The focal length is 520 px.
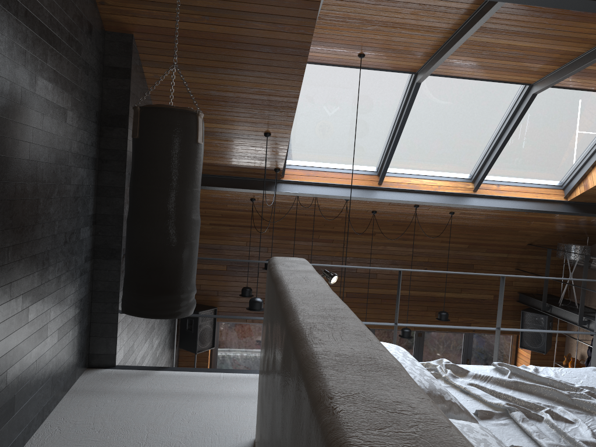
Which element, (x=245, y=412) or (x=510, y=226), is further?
(x=510, y=226)

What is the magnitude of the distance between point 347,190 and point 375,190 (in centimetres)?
37

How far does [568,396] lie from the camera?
2.31 metres

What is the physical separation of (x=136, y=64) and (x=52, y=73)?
136 centimetres

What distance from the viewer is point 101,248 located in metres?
4.06

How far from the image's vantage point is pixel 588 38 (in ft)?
14.7

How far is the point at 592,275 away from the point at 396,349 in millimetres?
7985

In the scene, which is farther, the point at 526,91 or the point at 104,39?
the point at 526,91

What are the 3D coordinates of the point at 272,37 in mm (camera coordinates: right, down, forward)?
(-195, -1428, 3986)

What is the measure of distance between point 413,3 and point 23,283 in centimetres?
340

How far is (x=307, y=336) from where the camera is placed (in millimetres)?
1348

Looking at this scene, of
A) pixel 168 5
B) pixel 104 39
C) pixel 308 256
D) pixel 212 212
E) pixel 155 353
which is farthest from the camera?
pixel 308 256

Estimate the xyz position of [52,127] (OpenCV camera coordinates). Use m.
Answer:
(-1.40, -0.54, 2.94)

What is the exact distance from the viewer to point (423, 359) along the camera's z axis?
9.77 metres

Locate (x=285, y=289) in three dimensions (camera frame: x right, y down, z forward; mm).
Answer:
(-49, 264, 2027)

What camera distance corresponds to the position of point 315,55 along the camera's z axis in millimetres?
5203

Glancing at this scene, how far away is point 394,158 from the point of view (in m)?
6.72

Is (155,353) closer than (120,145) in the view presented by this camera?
No

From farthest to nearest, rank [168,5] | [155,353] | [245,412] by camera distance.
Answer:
[155,353], [168,5], [245,412]

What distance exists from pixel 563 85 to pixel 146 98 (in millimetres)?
4409

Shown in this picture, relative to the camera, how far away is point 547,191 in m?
7.07

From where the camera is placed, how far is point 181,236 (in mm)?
3073

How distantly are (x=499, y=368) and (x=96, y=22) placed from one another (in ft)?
11.5
